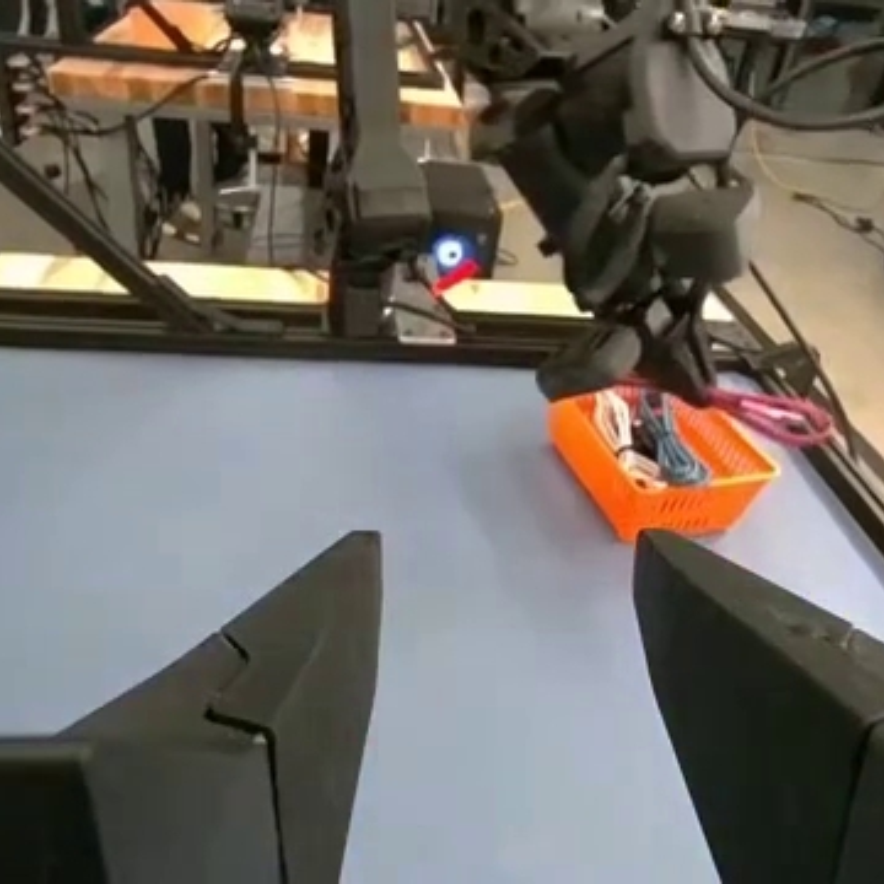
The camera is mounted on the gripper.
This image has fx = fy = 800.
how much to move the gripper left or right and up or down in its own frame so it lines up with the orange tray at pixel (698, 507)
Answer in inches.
Right 5.9 inches / down 6.8 inches.
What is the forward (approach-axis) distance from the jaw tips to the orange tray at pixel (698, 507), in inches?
14.8 inches.
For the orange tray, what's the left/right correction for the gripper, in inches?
Right 5.9 inches.
